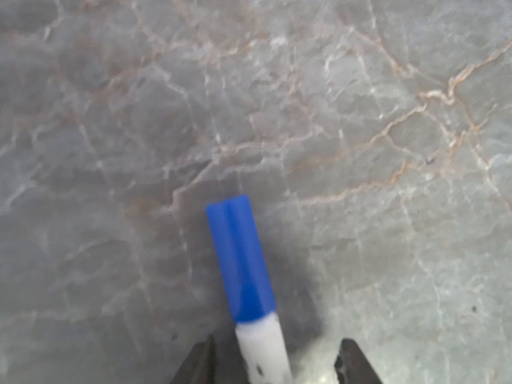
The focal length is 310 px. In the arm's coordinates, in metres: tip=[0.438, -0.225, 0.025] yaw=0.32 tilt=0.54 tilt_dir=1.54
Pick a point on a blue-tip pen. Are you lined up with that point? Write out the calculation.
Blue-tip pen: at (231, 218)
Going straight down, the gripper lands at: (266, 364)
Offset right in the picture ≈ -0.010 m
Offset up in the picture ≈ 0.042 m
Picture right, in the arm's axes = (cos(yaw), sin(yaw)) = (cos(0.32), sin(0.32)) = (0.949, 0.315)
Picture up, in the arm's axes = (-sin(yaw), cos(yaw)) = (-0.315, 0.949)
Move = offset right × picture right + offset up × picture up = -0.010 × (0.949, 0.315) + 0.042 × (-0.315, 0.949) = (-0.023, 0.037) m
Goal = tip + move = (0.438, -0.225) + (-0.023, 0.037) = (0.415, -0.188) m
Length of the move = √((-0.023)² + 0.037²) = 0.044 m
Lined up (within 0.02 m)? 0.044 ≥ 0.02, so no
